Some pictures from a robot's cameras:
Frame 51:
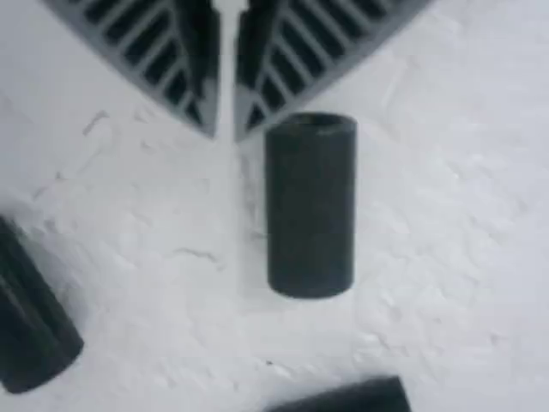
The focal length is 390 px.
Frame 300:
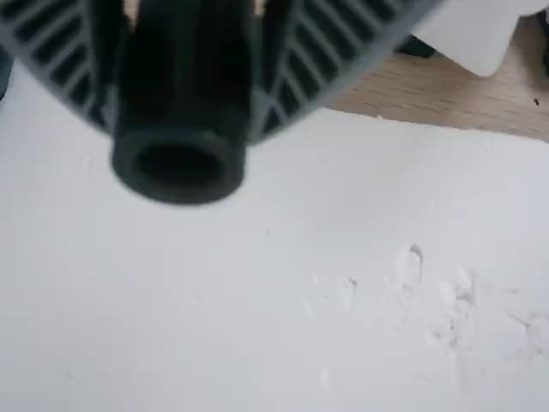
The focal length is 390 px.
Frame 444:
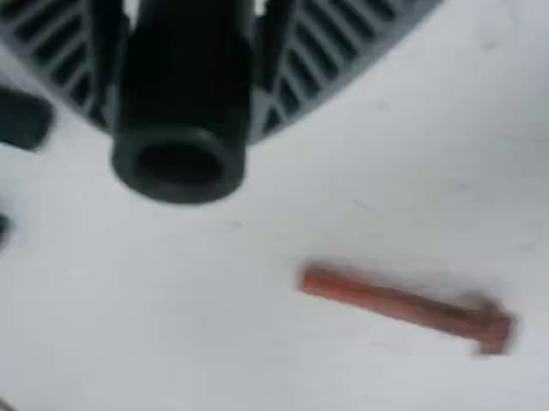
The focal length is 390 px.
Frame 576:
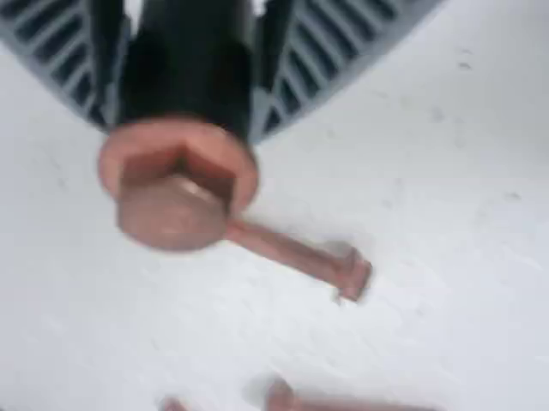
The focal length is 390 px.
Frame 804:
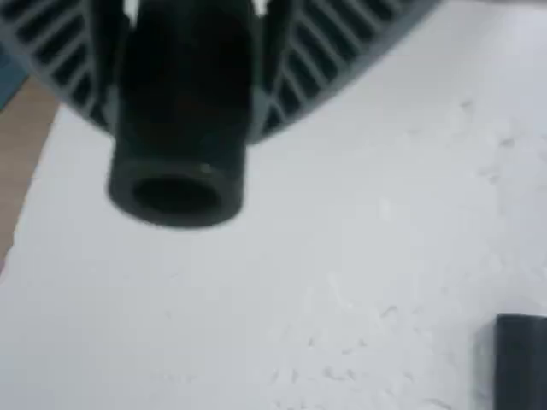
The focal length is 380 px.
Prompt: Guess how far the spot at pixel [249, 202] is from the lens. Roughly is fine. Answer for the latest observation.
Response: 281 millimetres

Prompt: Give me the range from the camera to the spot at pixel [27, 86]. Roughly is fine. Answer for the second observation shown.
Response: 224 millimetres

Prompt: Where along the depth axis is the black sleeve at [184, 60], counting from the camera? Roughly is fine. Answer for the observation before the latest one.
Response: 108 millimetres

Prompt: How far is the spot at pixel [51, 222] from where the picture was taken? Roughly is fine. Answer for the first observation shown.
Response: 210 millimetres

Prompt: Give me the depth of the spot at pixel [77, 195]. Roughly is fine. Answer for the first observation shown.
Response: 211 millimetres

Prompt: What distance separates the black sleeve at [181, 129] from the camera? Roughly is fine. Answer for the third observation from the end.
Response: 55 millimetres

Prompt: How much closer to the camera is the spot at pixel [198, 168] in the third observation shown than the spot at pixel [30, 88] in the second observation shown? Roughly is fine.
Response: 158 millimetres

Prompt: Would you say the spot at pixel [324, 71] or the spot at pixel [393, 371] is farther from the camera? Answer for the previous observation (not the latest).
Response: the spot at pixel [393, 371]

